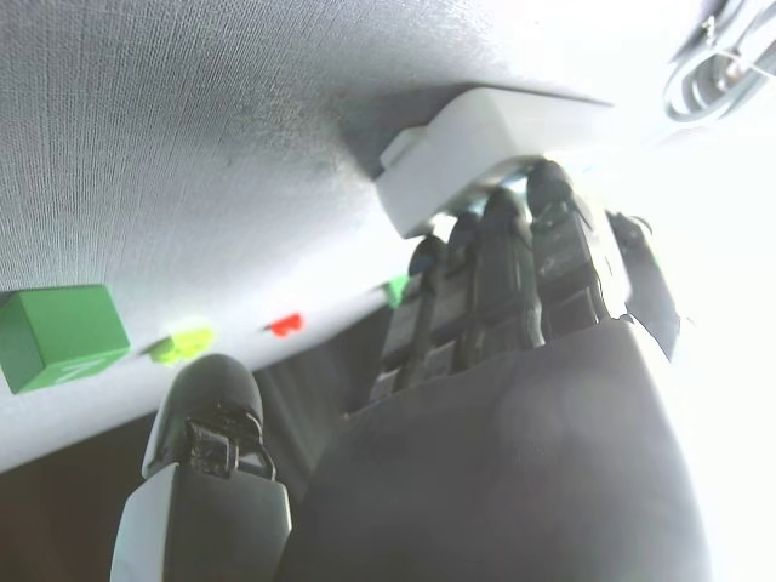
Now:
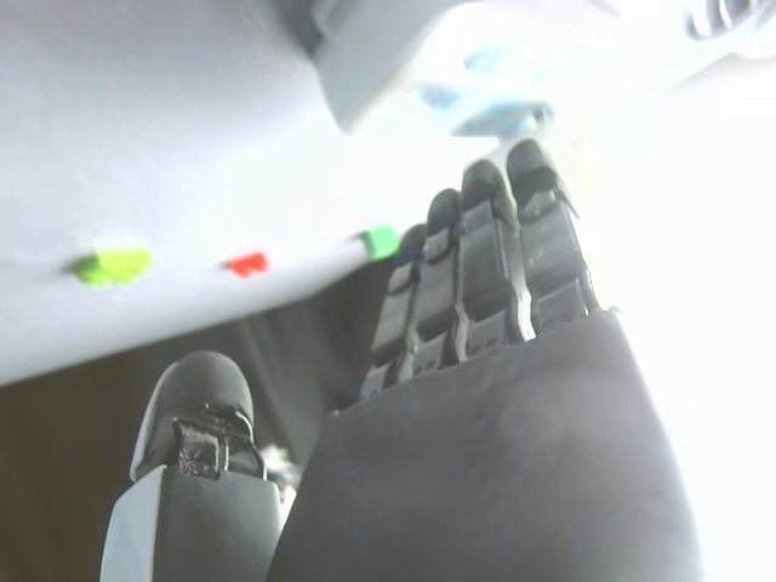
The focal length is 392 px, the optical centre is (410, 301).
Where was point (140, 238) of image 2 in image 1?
[206, 318]
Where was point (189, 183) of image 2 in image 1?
[257, 274]
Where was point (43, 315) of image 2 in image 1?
[107, 388]
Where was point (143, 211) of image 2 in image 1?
[216, 300]
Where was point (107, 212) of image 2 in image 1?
[189, 305]
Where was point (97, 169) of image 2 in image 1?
[194, 278]
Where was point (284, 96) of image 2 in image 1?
[345, 207]
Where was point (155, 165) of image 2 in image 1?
[237, 268]
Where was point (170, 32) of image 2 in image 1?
[277, 188]
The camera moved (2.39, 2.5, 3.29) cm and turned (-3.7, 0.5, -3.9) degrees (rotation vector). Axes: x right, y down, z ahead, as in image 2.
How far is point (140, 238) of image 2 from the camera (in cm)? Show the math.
Same point in image 1: (206, 318)
Lens distortion: small
Without the rotation = (206, 318) rotated by (3.7, -0.5, 3.9) degrees = (202, 279)
Parallax in x = 202 - 140 = 62 px
Pixels from centre = 202 - 410 = -208 px
Depth = (focal length · move right - pixels from centre · move ahead) / parallax = (392 · 2.39 - (-208) · 3.29) / 62 = (936.88 - (-684.32)) / 62 = 1621.2 / 62 = 26.1 cm
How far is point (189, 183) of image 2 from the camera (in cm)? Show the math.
Same point in image 1: (257, 274)
Lens distortion: small
Without the rotation = (257, 274) rotated by (3.7, -0.5, 3.9) degrees = (255, 238)
Parallax in x = 255 - 189 = 66 px
Pixels from centre = 255 - 410 = -155 px
Depth = (focal length · move right - pixels from centre · move ahead) / parallax = (392 · 2.39 - (-155) · 3.29) / 66 = (936.88 - (-509.95)) / 66 = 1446.83 / 66 = 21.9 cm
